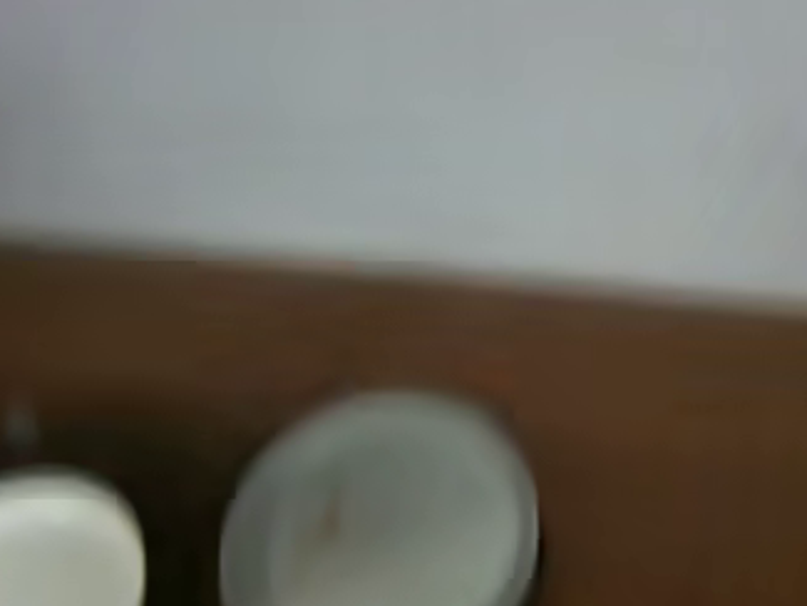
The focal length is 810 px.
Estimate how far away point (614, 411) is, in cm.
56.0
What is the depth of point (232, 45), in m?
0.560
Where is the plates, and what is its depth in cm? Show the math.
Location: (381, 540)
Edges: (240, 490), (528, 590)
Size in pixels = √((528 - 240)² + (590 - 490)²) = 305 px
Actual size ≈ 18.9 cm
Distance from the camera = focal length · actual size / size in pixels = 810 · 18.9 / 305 = 50.2 cm
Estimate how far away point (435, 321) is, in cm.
63.2
